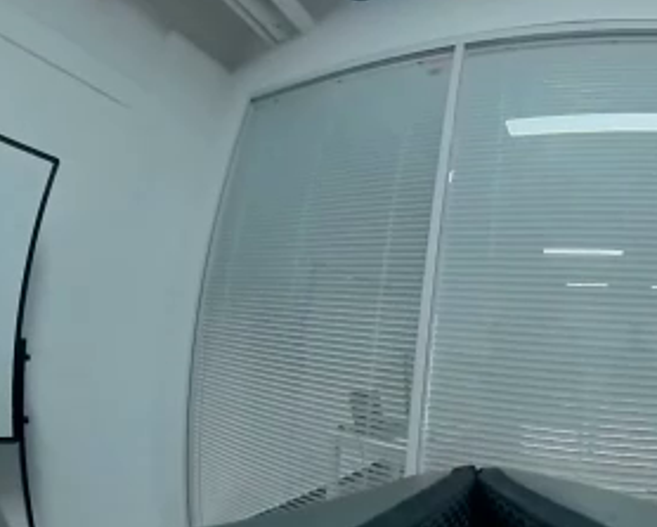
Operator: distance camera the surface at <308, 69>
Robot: about 169 cm
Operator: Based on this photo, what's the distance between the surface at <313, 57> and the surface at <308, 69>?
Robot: about 7 cm
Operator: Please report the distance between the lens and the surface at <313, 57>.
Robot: about 170 cm
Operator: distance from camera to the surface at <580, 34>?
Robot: about 90 cm
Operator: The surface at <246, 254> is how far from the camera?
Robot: about 162 cm
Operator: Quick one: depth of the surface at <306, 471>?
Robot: about 120 cm
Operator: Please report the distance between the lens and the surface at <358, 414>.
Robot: about 111 cm
